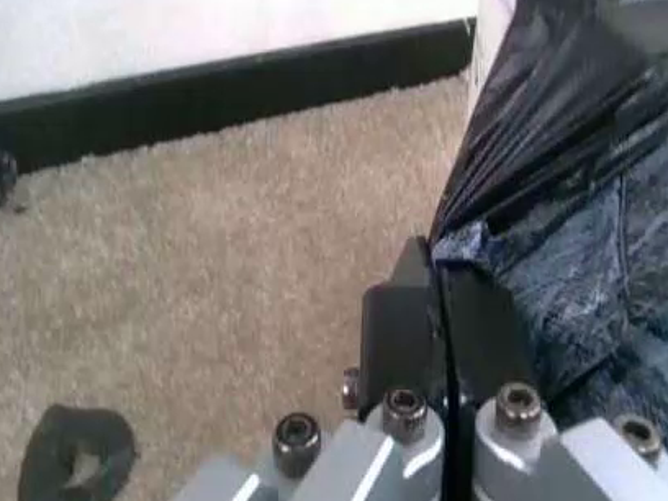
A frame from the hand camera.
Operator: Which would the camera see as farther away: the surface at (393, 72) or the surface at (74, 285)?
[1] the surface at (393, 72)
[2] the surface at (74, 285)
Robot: 1
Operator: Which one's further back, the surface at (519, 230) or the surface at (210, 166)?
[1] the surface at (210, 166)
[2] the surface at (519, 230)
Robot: 1
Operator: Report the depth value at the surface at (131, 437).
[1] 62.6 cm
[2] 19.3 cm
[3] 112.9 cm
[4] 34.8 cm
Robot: 4
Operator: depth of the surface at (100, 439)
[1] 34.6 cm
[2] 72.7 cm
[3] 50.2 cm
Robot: 1
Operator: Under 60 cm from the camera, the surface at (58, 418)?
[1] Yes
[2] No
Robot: 1
